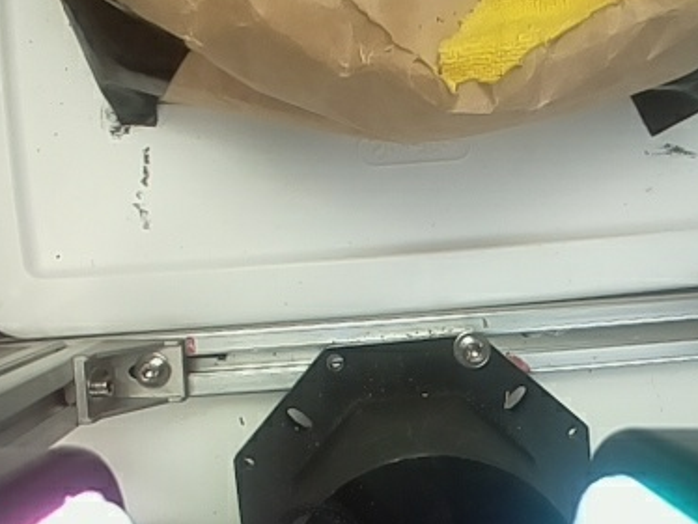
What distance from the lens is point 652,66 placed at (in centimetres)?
17.8

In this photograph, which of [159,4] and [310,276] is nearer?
[159,4]

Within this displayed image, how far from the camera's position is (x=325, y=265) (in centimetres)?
29.0

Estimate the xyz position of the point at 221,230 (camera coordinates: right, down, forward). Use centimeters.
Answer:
(-6.1, -1.5, 29.1)

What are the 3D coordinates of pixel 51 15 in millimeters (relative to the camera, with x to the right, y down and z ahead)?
(-146, -122, 294)

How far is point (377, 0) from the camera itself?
286mm

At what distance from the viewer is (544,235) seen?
0.949 ft

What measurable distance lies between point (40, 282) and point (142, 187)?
0.069 m

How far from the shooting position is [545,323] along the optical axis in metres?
0.289

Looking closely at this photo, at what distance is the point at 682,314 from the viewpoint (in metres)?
0.289

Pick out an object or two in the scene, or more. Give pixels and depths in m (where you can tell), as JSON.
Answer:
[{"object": "white board", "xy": [418, 226], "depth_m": 0.290}, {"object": "metal rail", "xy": [512, 347]}]

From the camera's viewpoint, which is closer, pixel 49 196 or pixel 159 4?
pixel 159 4

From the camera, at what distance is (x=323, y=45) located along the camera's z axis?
15.7 centimetres

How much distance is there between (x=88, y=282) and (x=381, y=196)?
146mm

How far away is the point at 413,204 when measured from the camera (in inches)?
11.42

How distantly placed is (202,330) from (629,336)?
0.663ft

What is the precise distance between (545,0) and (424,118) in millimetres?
132

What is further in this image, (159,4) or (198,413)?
(198,413)
